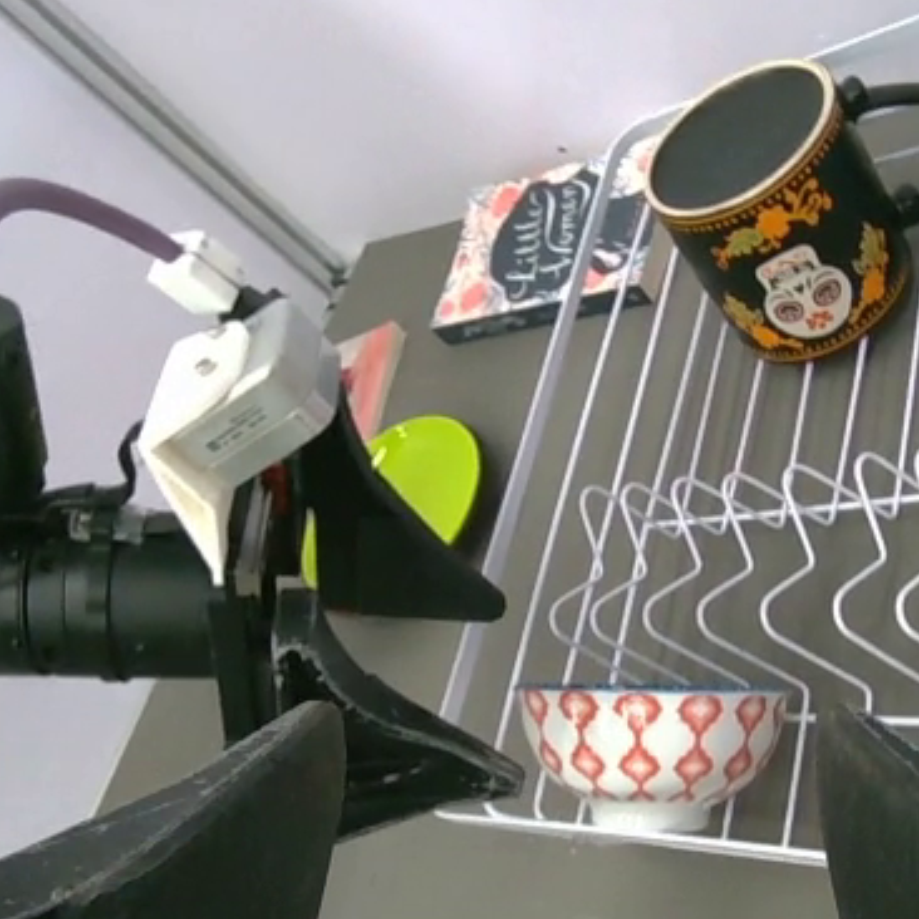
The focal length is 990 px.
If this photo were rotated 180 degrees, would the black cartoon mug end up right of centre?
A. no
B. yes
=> A
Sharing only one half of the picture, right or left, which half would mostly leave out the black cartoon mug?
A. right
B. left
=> B
